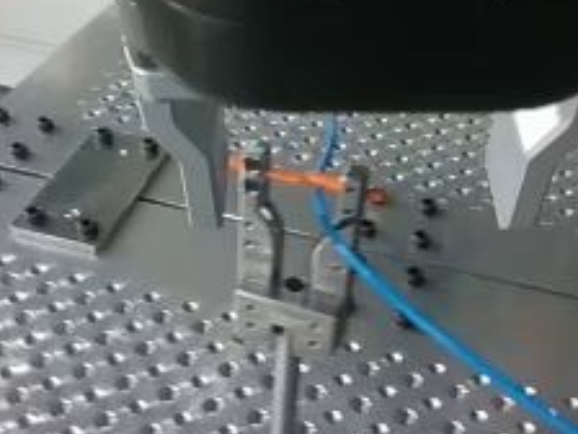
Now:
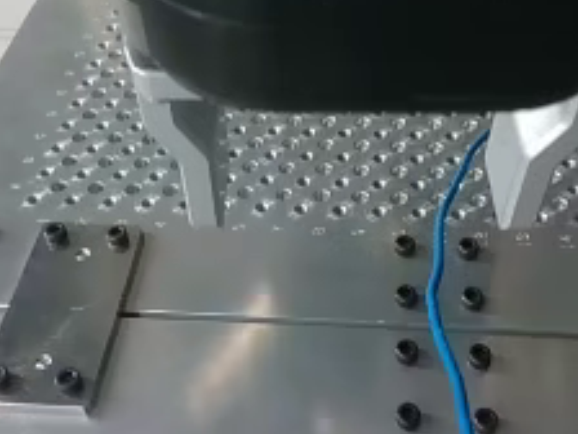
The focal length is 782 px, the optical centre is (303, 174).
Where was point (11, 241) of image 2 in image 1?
[67, 136]
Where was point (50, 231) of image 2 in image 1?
[100, 131]
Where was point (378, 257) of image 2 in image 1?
[351, 199]
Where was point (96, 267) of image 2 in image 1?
[128, 163]
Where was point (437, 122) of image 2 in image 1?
[431, 120]
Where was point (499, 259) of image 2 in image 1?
[451, 219]
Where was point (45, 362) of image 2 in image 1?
[72, 214]
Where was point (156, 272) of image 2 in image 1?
[173, 176]
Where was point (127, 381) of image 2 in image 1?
[131, 239]
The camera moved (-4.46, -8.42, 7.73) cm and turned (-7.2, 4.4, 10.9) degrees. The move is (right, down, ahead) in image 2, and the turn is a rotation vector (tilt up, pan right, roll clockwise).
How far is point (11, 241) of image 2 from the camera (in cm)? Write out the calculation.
Same point in image 1: (67, 136)
Lens distortion: small
Corrected for the turn = (67, 136) rotated by (7.2, -4.4, -10.9) degrees = (-15, 88)
Parallax in y = 88 − 241 = -153 px
Pixels from centre = 88 − 174 = -86 px
Depth = (focal length × move down − pixels from centre × move ahead) ÷ parallax = (782 × (-8.42) − (-86) × 7.73) ÷ (-153) = (-6584.44 − (-664.78)) ÷ (-153) = -5919.66 ÷ (-153) = 38.7 cm
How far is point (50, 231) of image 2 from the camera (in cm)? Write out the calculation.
Same point in image 1: (100, 131)
Lens distortion: small
Corrected for the turn = (100, 131) rotated by (7.2, -4.4, -10.9) degrees = (18, 76)
Parallax in y = 76 − 231 = -155 px
Pixels from centre = 76 − 174 = -98 px
Depth = (focal length × move down − pixels from centre × move ahead) ÷ parallax = (782 × (-8.42) − (-98) × 7.73) ÷ (-155) = (-6584.44 − (-757.54)) ÷ (-155) = -5826.9 ÷ (-155) = 37.6 cm
